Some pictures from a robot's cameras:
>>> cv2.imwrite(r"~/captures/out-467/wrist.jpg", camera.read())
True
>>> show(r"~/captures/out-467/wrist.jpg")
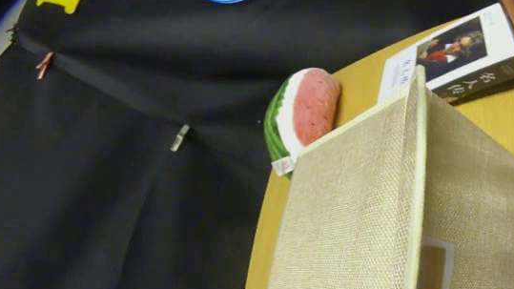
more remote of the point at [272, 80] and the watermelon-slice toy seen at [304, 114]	the point at [272, 80]
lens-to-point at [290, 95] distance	633 mm
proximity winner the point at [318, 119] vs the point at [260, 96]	the point at [318, 119]
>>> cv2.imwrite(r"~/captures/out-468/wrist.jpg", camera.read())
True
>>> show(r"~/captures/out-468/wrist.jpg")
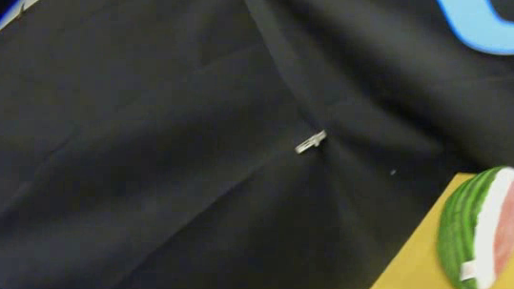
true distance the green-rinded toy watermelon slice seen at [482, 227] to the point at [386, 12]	616 mm
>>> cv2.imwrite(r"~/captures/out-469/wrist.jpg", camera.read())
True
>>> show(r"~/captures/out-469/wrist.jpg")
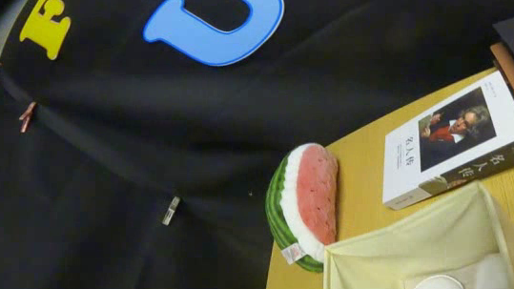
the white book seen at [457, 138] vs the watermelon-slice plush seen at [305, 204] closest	the white book
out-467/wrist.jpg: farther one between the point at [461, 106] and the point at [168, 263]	the point at [168, 263]
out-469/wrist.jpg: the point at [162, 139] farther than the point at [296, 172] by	384 mm
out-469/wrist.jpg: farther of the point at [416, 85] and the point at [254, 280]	the point at [254, 280]
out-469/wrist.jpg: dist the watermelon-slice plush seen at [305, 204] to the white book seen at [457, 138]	296 mm
